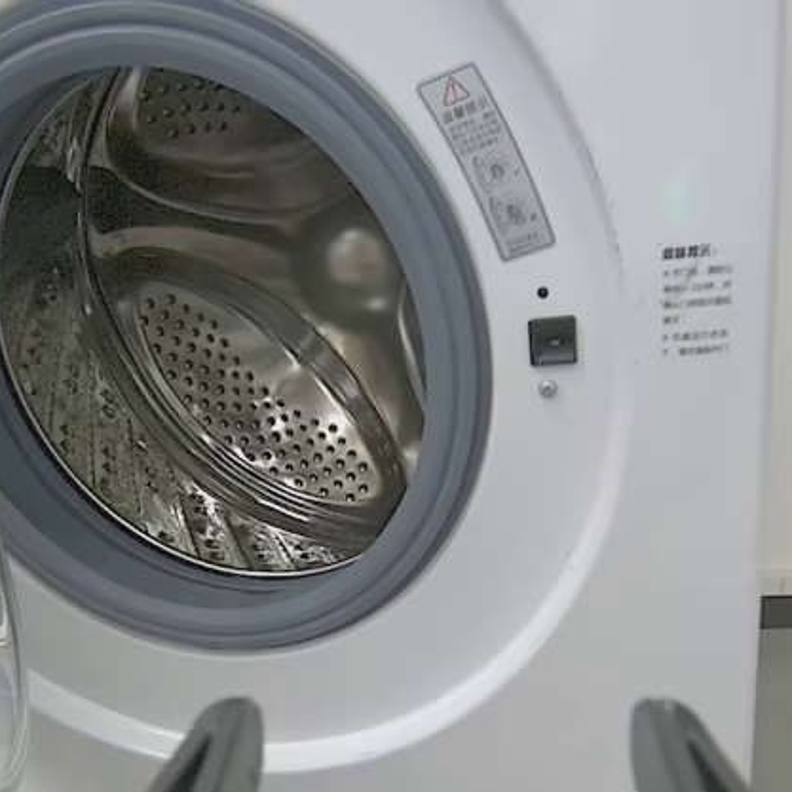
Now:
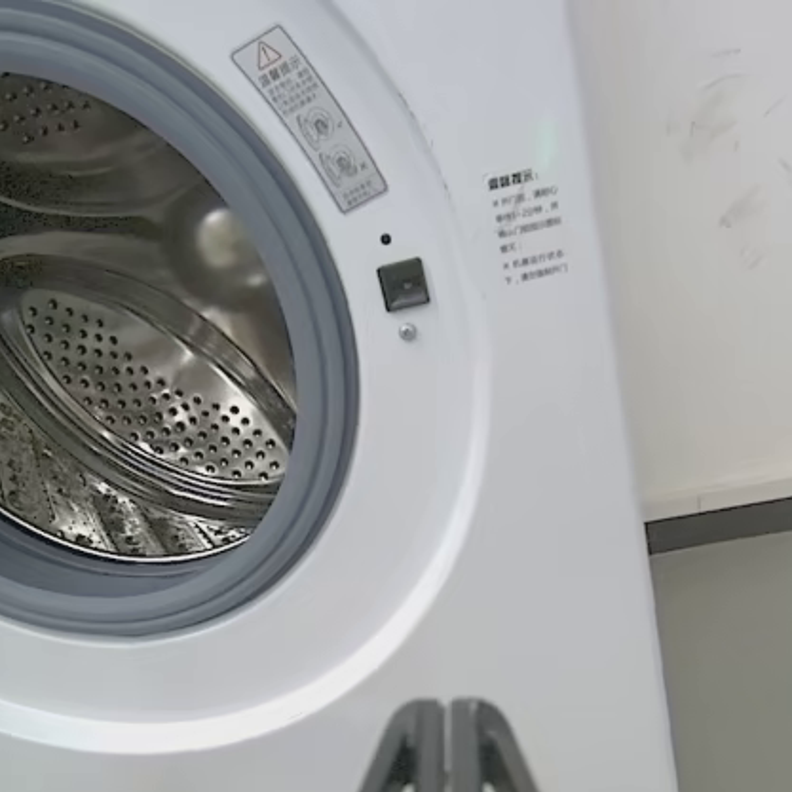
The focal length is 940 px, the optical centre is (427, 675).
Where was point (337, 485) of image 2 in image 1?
[450, 523]
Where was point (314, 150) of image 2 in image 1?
[485, 194]
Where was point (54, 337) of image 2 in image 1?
[166, 331]
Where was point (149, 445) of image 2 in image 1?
[242, 451]
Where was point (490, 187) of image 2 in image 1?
[664, 256]
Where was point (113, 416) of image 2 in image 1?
[211, 417]
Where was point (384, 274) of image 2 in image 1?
[535, 327]
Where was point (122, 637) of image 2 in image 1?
[202, 647]
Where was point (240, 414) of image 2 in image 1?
[337, 433]
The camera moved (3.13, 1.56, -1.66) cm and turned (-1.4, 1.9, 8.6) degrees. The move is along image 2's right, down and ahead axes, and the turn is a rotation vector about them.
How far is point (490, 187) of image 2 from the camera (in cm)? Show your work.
In image 1: (664, 256)
Lens distortion: small
Without the rotation = (664, 256) rotated by (1.4, -1.9, -8.6) degrees = (567, 202)
Shift in x = 567 − 490 = 77 px
Pixels from centre = 567 − 427 = 140 px
Depth = (focal length × move right − pixels from centre × move ahead) / shift = (940 × 3.13 − 140 × (-1.66)) / 77 = (2942.2 − (-232.4)) / 77 = 3174.6 / 77 = 41.2 cm
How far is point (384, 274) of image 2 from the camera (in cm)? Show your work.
In image 1: (535, 327)
Lens distortion: small
Without the rotation = (535, 327) rotated by (1.4, -1.9, -8.6) degrees = (449, 292)
Shift in x = 449 − 384 = 65 px
Pixels from centre = 449 − 427 = 22 px
Depth = (focal length × move right − pixels from centre × move ahead) / shift = (940 × 3.13 − 22 × (-1.66)) / 65 = (2942.2 − (-36.52)) / 65 = 2978.72 / 65 = 45.8 cm
